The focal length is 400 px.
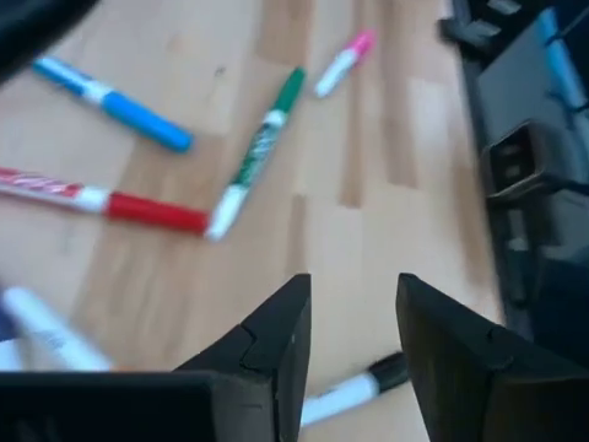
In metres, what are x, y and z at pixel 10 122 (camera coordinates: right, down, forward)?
(-0.136, -0.047, 0.198)

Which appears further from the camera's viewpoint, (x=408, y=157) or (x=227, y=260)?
(x=408, y=157)

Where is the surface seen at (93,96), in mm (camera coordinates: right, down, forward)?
(-102, -64, 210)

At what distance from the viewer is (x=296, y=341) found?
0.075m

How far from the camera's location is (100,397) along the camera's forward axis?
36 millimetres

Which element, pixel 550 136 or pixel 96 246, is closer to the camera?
pixel 96 246

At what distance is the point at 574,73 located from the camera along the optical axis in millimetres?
2139

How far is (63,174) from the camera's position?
195 millimetres

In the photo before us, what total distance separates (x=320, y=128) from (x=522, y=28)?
20.99 inches

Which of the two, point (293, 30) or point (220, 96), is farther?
point (293, 30)

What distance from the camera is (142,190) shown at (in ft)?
0.669

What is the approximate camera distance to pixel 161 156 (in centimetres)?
21.6

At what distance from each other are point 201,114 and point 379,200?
11.9 cm

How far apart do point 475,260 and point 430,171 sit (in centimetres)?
6.9

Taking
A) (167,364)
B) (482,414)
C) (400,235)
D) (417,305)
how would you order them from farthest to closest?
(400,235)
(167,364)
(417,305)
(482,414)

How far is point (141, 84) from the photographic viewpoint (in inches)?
9.12

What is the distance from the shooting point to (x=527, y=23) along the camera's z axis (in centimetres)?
58.8

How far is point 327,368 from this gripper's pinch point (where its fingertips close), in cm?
9.9

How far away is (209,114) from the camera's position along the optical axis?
0.778 ft

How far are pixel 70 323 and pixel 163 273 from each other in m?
0.042

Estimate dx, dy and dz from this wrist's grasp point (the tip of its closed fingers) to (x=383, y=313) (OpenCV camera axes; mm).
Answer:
(32, 31, 107)

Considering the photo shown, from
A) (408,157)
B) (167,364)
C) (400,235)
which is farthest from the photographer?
(408,157)

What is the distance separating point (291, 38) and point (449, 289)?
0.205m

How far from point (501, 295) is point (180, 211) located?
7.97 inches

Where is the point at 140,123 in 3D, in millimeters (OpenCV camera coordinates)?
(-80, -51, 212)

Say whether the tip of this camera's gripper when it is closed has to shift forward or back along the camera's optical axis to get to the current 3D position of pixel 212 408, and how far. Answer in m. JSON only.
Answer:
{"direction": "back", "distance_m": 0.072}

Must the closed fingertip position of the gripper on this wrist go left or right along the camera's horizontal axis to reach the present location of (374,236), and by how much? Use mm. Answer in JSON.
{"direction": "right", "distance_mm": 31}
